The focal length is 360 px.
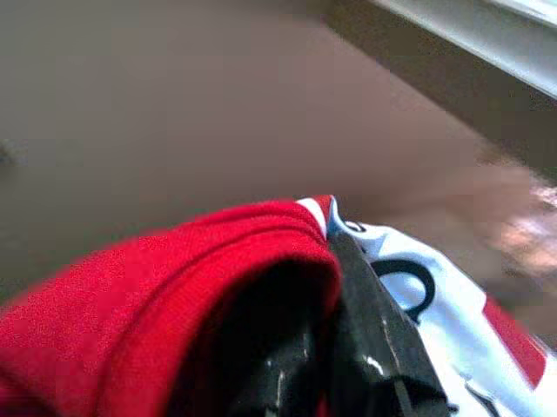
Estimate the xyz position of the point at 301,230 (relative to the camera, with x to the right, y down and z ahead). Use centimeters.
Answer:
(0.4, 0.5, 7.1)

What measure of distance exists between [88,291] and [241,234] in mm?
29

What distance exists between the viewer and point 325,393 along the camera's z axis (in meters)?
0.064

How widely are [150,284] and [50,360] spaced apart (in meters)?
0.022

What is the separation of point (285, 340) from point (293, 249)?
15 millimetres

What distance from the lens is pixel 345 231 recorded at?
9.4 centimetres

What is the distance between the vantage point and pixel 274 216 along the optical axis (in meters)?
0.072

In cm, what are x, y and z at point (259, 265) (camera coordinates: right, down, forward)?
(-0.4, 1.0, 6.1)

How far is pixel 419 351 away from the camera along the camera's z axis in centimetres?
6.0

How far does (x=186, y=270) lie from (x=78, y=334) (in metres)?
0.020

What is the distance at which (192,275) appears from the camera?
0.193ft

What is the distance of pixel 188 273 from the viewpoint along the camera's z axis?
0.059m

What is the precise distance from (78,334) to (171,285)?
0.017 meters

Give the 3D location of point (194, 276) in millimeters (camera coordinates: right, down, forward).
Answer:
(-14, 11, 59)

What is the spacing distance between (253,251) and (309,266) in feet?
0.035

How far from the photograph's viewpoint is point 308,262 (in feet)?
0.211

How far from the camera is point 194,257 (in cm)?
6.1

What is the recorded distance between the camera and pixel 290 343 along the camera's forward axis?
5.8 cm
